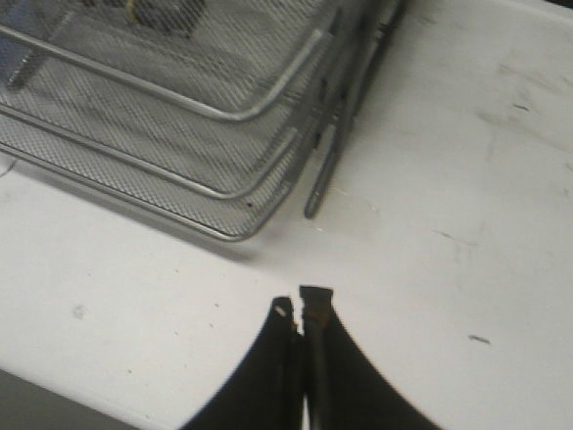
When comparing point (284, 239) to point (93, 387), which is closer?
point (93, 387)

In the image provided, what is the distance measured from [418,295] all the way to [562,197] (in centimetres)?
14.9

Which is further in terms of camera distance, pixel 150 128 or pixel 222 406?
pixel 150 128

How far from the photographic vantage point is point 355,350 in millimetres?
87

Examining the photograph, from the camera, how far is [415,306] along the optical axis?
0.356m

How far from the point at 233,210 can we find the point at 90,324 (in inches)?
5.04

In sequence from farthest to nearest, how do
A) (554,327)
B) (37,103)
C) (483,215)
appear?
(37,103) > (483,215) > (554,327)

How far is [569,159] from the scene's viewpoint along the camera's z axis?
1.324 ft

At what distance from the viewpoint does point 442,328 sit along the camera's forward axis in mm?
350

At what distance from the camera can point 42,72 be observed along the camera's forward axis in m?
0.422

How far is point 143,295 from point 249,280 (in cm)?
7.6

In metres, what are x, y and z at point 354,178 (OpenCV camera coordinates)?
(0.055, -0.030, 0.393)

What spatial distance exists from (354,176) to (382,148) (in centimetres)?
3.7

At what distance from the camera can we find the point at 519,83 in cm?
43.0

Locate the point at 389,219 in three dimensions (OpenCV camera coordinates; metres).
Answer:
(0.081, 0.004, 0.381)

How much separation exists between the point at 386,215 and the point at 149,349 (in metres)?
0.202

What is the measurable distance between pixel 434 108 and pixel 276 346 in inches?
14.80

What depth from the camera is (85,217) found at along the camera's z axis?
1.228 ft

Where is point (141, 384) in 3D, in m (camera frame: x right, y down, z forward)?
(-0.097, 0.114, 0.331)

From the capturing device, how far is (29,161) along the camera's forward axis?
0.346 m

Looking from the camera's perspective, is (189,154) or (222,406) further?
(189,154)

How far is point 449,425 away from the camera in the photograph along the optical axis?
32.7 centimetres

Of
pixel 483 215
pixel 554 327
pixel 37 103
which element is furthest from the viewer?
pixel 37 103
